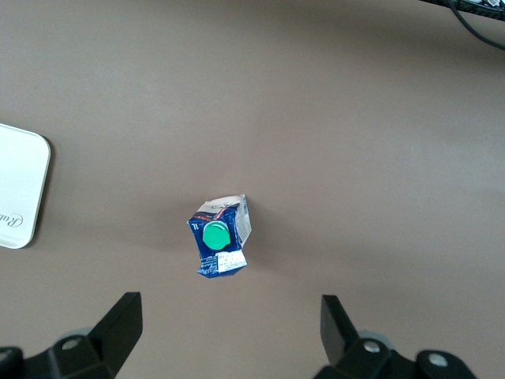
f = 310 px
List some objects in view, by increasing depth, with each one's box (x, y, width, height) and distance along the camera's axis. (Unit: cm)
blue milk carton: [188, 194, 64, 84], 36.9 cm
white plastic box: [0, 124, 50, 125], 55.3 cm

